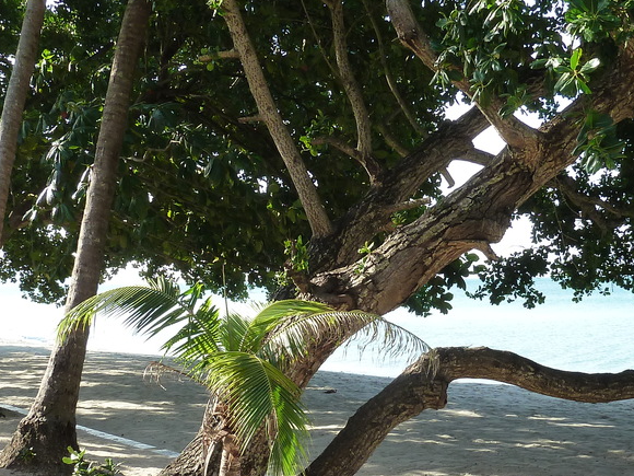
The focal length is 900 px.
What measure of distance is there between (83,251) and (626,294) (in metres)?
73.9

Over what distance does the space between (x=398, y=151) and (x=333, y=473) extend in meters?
3.46

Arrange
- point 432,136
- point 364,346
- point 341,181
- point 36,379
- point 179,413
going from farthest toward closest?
point 36,379, point 179,413, point 341,181, point 432,136, point 364,346

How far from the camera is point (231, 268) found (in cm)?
1192

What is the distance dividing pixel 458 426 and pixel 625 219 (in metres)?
5.28

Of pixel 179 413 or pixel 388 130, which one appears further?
pixel 179 413

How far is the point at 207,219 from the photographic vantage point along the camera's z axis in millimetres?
11315

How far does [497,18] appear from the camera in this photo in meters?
6.01

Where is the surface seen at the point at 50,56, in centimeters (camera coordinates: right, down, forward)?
(-368, -249, 1278)

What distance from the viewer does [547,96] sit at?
8471 millimetres

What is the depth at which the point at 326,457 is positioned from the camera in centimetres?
811

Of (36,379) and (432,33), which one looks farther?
(36,379)

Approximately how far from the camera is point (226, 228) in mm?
11300

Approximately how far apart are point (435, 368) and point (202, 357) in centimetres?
257

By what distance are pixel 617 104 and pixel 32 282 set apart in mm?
17384

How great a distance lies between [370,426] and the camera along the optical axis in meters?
8.00

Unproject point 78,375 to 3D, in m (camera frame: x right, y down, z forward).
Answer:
(-2.44, 1.41, 9.16)

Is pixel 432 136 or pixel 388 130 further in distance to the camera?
pixel 388 130

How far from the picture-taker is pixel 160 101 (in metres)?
11.2

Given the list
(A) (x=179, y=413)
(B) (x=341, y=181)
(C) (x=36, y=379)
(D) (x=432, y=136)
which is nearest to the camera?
(D) (x=432, y=136)

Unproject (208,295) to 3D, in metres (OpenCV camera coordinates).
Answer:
(-0.74, 0.40, 6.10)

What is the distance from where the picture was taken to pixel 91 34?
1285 centimetres

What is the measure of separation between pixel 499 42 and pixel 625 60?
119 cm
